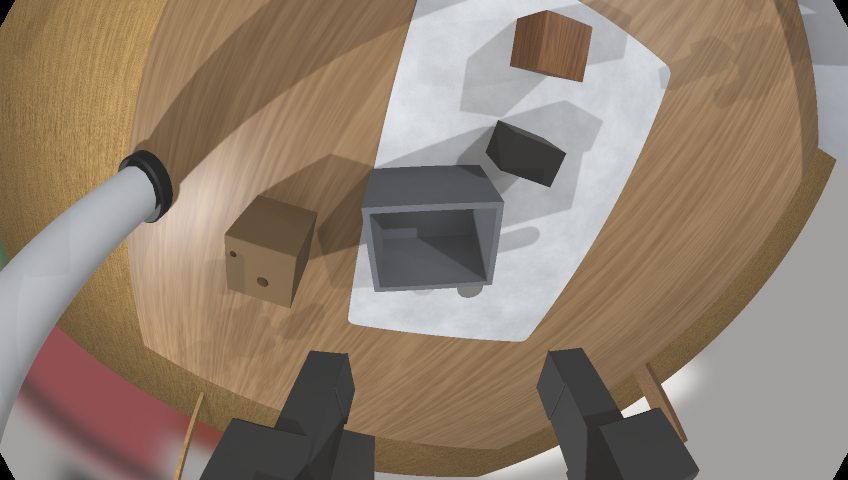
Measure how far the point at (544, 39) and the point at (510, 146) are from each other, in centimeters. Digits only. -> 8.7
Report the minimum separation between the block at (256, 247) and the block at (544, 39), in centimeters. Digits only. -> 23.3
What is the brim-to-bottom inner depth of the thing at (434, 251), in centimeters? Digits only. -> 7.4
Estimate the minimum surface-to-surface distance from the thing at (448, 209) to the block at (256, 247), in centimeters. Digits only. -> 6.2
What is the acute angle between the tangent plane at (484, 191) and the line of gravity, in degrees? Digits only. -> 0
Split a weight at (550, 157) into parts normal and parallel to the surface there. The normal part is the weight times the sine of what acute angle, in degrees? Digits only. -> 90
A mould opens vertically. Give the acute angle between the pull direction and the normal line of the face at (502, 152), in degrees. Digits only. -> 89
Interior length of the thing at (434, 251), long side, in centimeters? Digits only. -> 9.2
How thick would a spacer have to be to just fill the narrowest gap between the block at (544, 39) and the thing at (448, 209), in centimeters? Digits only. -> 9.8
